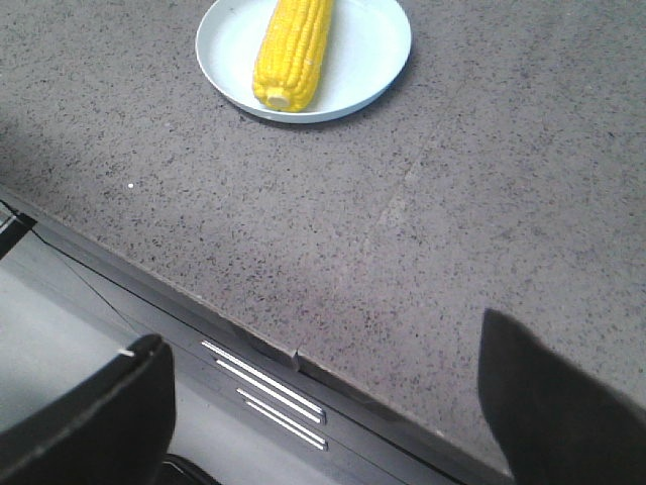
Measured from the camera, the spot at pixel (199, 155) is 15.4 in away.
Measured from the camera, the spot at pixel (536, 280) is 13.0 in away.
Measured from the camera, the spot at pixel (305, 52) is 15.1 in away.
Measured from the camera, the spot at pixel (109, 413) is 3.4 in away.
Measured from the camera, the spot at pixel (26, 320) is 45.8 in away.
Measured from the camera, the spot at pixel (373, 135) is 15.6 in away.
